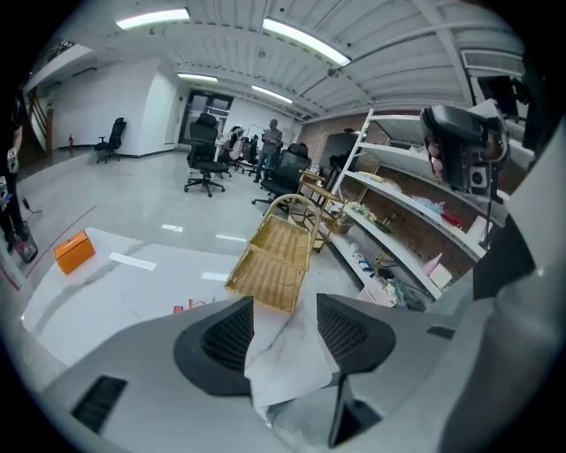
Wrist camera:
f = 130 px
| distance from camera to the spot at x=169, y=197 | 141cm |
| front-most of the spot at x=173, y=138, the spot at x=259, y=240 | the spot at x=259, y=240 |
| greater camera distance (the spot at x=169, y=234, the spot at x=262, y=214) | the spot at x=262, y=214 |
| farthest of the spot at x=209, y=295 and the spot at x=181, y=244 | the spot at x=181, y=244 |
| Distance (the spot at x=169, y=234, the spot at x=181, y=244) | 19cm |
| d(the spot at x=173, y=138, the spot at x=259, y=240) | 636cm |
